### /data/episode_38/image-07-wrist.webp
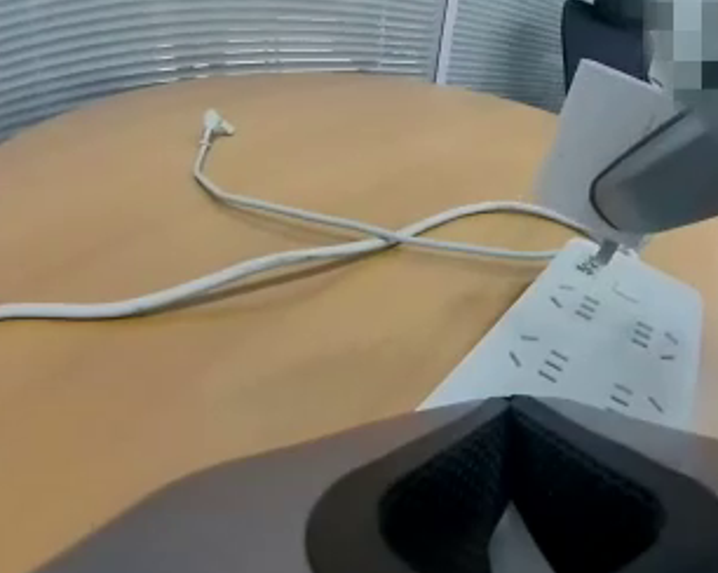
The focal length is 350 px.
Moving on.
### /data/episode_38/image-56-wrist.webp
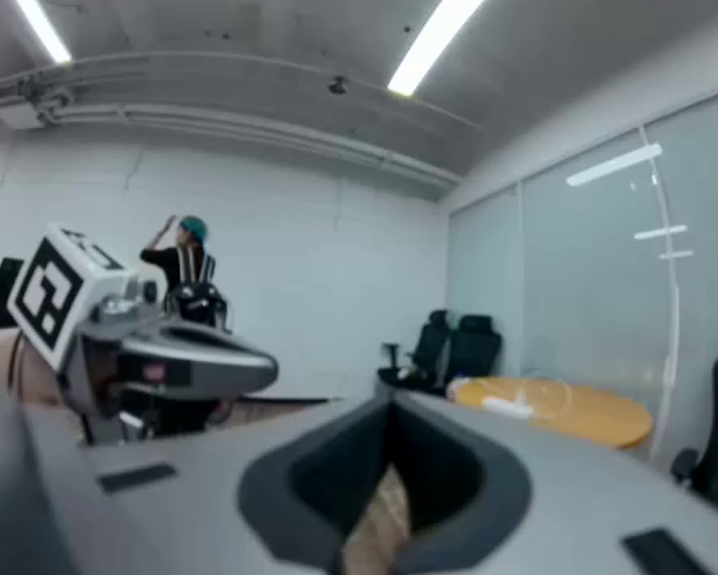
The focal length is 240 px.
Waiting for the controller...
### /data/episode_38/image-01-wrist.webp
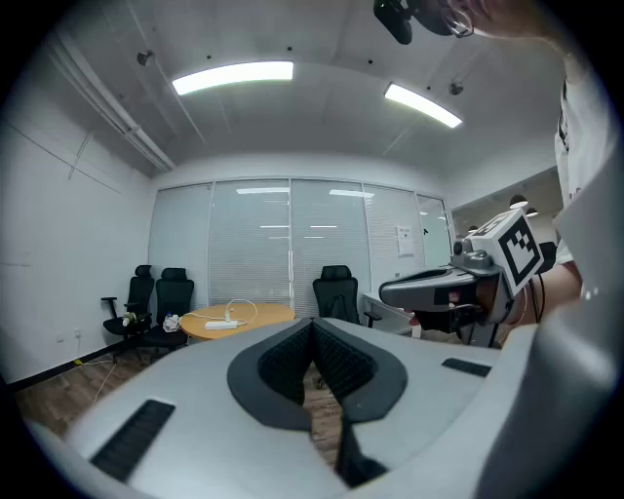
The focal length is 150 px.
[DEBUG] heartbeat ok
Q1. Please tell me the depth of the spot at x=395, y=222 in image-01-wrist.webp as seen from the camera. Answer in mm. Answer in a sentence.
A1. The spot at x=395, y=222 in image-01-wrist.webp sits about 2048 mm away.

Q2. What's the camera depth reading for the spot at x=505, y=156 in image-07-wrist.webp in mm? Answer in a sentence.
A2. It's about 353 mm away.

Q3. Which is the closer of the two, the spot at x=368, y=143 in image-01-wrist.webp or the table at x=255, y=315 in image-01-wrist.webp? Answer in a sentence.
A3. The table at x=255, y=315 in image-01-wrist.webp is closer.

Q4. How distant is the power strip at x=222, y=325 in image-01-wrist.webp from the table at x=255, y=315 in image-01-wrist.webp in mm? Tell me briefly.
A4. Close to 368 mm.

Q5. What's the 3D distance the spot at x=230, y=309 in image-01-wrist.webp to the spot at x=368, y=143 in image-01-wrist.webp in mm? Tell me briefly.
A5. 3137 mm or so.

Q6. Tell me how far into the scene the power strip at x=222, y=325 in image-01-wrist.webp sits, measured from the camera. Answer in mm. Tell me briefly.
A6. 838 mm or so.

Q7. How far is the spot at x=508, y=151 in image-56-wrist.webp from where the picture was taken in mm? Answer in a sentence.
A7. Its depth is about 1858 mm.

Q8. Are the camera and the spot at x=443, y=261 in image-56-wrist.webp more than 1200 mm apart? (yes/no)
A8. Yes.

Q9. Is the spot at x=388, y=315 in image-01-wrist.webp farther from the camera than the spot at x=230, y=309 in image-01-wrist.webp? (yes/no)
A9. Yes.

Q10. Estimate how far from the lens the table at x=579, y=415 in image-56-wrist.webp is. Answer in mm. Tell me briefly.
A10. Roughly 738 mm.

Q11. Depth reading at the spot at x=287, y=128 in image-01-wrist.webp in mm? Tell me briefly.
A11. Maybe 1998 mm.

